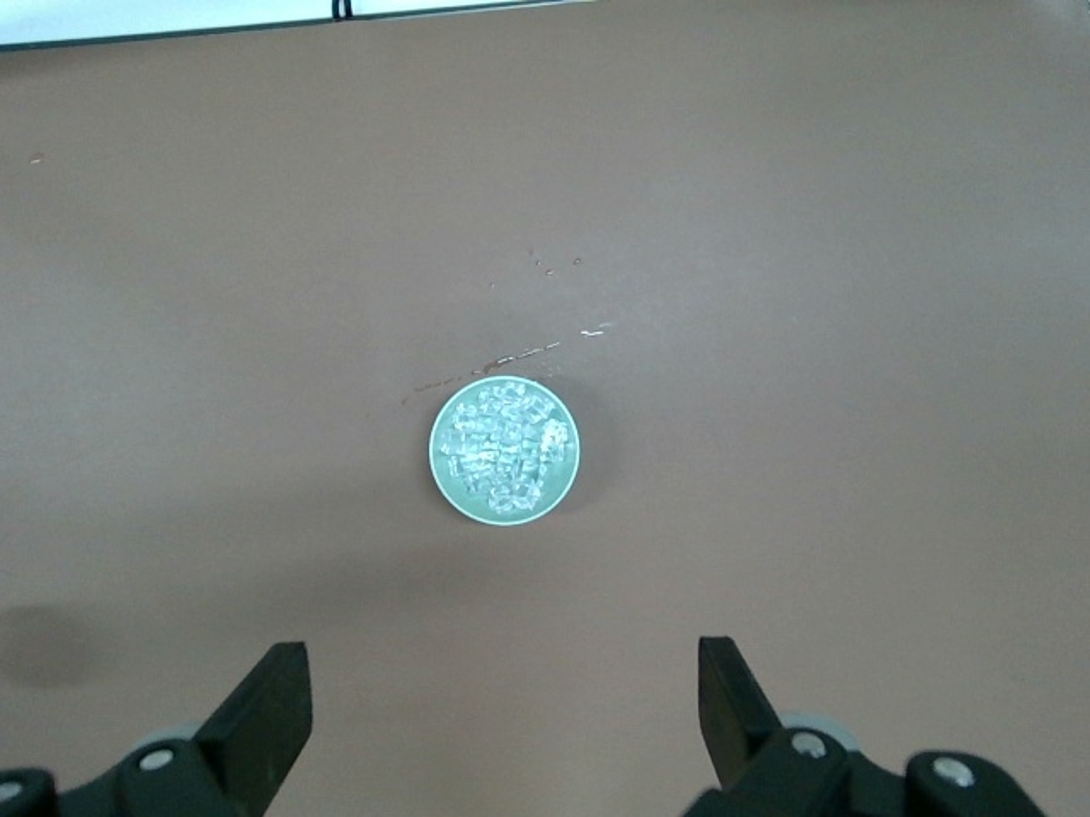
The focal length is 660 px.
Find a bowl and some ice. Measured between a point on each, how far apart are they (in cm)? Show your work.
Bowl: at (447, 485), depth ≈ 60.1 cm
Ice: at (506, 446), depth ≈ 61.5 cm
Difference in the image plane ≈ 6.4 cm
Depth difference = 61.5 - 60.1 = 1.4 cm
Total distance = sqrt(difference in the image plane^2 + depth difference^2) = sqrt(6.4^2 + 1.4^2) = 6.6 cm
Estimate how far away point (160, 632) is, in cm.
64.1
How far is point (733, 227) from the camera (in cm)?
64.0
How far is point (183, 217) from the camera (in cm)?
62.2
